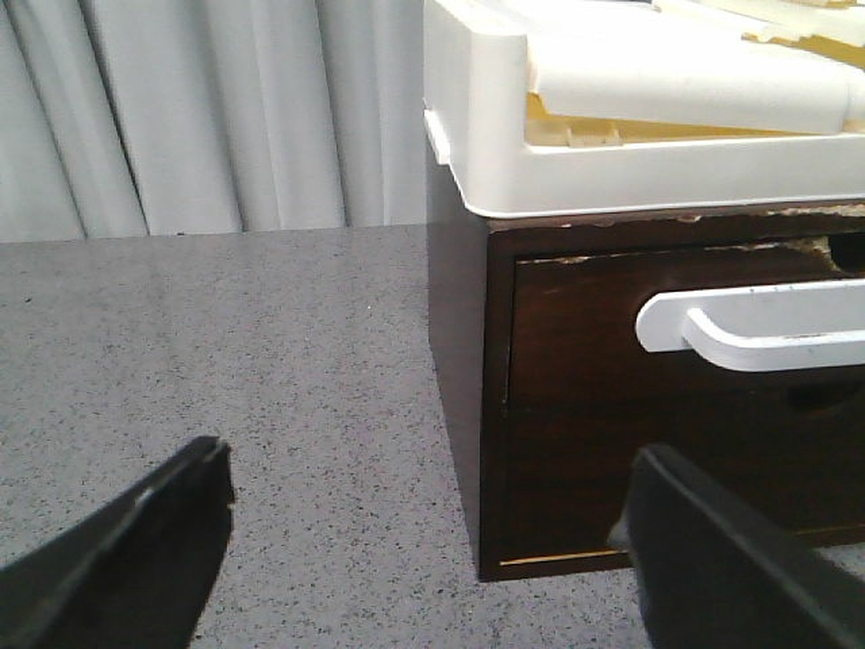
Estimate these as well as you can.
fingertips to the white handle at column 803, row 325, forward component along the tool axis only? 0.176 m
Should the TCP slide left or right to align with the drawer at column 577, row 352? right
So is the white handle left of the fingers, or right of them? right
How much reach is still needed along the approach axis to get level with the drawer at column 577, row 352? 0.177 m
